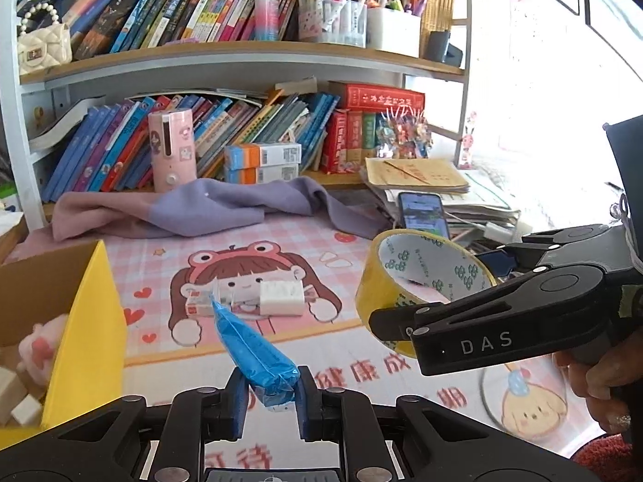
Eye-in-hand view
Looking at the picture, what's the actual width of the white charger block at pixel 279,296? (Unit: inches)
1.9
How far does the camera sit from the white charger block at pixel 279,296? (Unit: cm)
38.9
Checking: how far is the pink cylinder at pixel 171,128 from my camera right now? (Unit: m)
0.528
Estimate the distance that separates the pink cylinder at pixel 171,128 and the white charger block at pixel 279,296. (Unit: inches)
14.5
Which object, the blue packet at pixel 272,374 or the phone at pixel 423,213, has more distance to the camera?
phone
